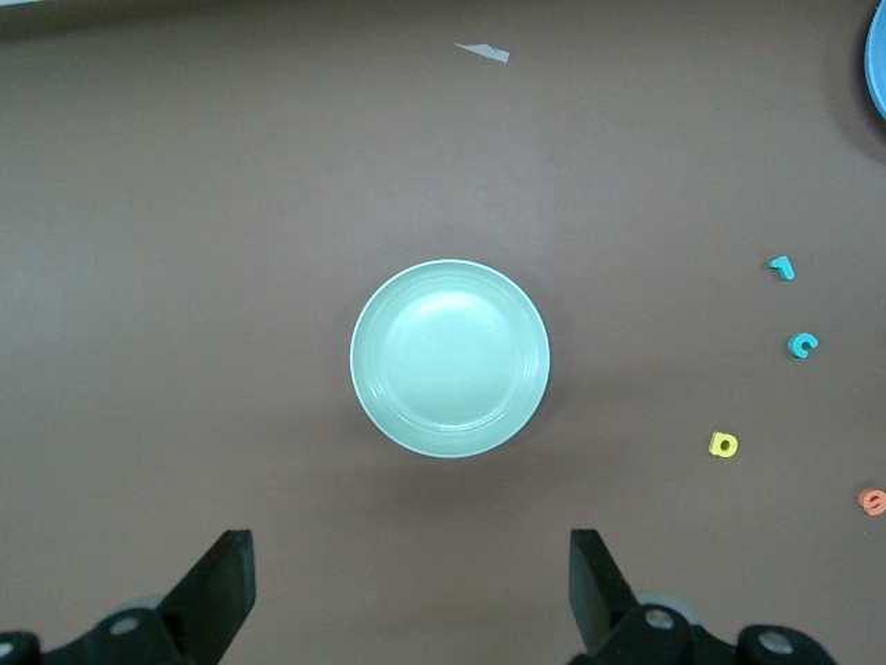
<question>Depth to the green plate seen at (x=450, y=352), please.
(A) 1090 millimeters (B) 545 millimeters (C) 2181 millimeters</question>
<answer>B</answer>
<question>how far to strafe and how far to raise or lower to aim at the green plate
In millimeters, please.</question>
<answer>13 millimeters to the right, 15 millimeters up.</answer>
